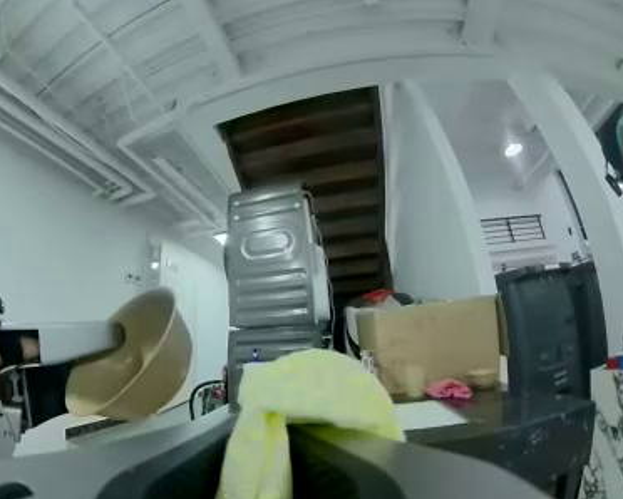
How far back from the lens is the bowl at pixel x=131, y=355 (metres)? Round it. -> I'd say 0.17 m.
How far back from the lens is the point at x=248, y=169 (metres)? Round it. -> I'd say 2.09 m.
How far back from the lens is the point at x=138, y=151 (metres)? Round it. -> I'd say 1.73 m.
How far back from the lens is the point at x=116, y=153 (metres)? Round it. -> I'd say 1.75 m.
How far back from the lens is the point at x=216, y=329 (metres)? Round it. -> I'd say 3.42 m.
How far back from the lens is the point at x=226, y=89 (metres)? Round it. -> I'd say 1.49 m.
